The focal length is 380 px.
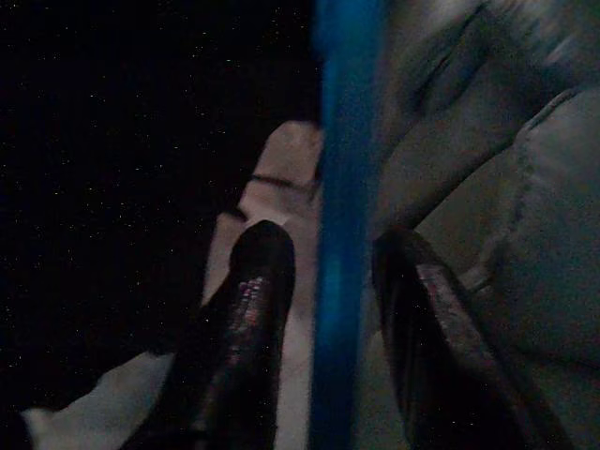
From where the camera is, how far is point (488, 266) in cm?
30.0

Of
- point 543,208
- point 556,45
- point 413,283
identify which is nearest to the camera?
point 413,283

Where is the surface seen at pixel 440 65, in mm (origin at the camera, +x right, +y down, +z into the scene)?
(194, -219, 527)

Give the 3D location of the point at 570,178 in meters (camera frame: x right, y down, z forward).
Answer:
(0.198, -0.032, 0.278)

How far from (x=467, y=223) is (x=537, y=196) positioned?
9.9cm

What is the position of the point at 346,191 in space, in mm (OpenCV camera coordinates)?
(10, -6, 81)

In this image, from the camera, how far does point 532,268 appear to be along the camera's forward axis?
0.278 meters

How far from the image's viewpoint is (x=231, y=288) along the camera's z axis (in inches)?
2.74

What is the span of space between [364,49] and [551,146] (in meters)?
0.284

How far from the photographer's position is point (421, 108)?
1.964ft

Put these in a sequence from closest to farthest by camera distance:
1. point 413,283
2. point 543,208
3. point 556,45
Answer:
1. point 413,283
2. point 543,208
3. point 556,45

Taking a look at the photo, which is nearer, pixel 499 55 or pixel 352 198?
pixel 352 198

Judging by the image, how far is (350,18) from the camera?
7.8 centimetres

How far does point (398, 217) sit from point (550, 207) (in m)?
0.348

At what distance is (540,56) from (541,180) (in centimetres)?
13.8

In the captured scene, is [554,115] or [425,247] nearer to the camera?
[425,247]

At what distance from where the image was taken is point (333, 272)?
82 millimetres

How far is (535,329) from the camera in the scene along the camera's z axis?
0.297 metres

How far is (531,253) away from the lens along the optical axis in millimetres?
278

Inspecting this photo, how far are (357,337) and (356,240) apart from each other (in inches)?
0.85

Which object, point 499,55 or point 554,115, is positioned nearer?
point 554,115

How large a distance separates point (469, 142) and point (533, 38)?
13.0 centimetres

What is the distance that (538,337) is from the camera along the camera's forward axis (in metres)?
0.302
